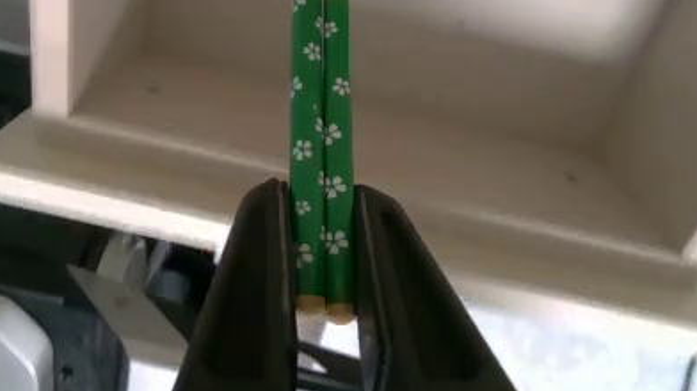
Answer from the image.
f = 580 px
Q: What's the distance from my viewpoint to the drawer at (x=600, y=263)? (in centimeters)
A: Approximately 31.6 centimetres.
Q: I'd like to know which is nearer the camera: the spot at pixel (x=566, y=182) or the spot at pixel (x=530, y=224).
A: The spot at pixel (x=530, y=224).
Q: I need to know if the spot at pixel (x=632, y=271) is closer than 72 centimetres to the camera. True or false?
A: True.
